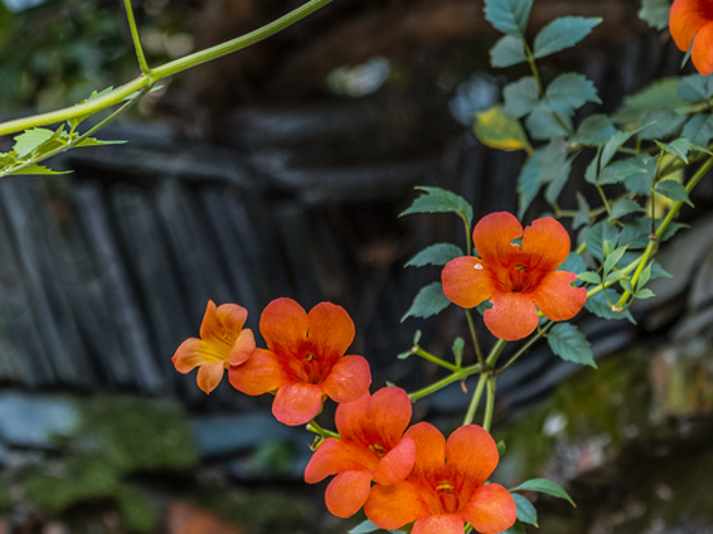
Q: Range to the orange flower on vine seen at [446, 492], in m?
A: I'd estimate 1.002 meters.
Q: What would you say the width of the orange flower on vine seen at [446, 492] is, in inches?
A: About 2.6 inches, judging by the image.
